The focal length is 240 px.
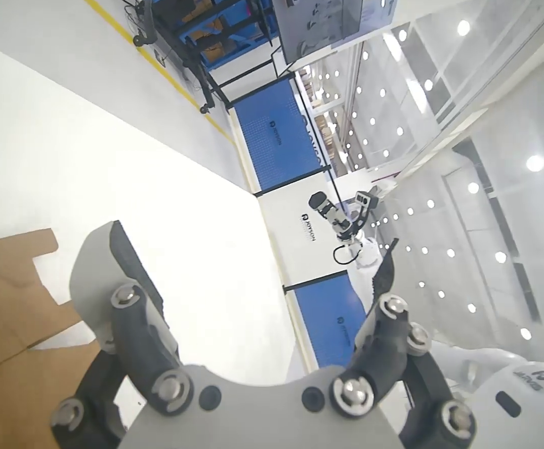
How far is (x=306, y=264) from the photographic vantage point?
3483 mm

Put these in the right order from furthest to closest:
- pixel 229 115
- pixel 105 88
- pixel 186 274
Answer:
pixel 229 115, pixel 105 88, pixel 186 274

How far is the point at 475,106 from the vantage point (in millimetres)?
3661

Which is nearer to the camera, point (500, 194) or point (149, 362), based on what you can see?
point (149, 362)

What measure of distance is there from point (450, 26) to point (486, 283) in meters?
4.512

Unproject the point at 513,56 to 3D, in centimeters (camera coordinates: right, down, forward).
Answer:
(317.5, -220.0, 296.7)

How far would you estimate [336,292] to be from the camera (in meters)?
3.355

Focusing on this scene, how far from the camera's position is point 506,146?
3.685 meters

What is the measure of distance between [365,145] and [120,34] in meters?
5.688

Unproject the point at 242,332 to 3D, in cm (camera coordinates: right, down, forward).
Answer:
(-6.3, 22.7, 50.4)

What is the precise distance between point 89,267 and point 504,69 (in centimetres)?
489.5

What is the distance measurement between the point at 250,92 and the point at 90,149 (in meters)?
4.032

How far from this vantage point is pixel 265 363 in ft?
1.873

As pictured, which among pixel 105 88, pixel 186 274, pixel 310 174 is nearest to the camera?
pixel 186 274

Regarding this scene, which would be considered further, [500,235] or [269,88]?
[500,235]

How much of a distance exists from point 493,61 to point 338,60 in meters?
2.874

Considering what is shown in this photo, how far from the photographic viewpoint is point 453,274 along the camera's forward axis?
5.317 m

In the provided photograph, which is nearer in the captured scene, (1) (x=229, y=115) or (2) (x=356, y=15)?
(2) (x=356, y=15)

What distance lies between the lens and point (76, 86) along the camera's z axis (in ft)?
3.415

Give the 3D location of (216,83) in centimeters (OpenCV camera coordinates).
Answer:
(-74.5, -191.0, 323.0)

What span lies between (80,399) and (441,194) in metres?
6.354

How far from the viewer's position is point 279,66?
2921 millimetres

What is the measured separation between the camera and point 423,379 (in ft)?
0.242
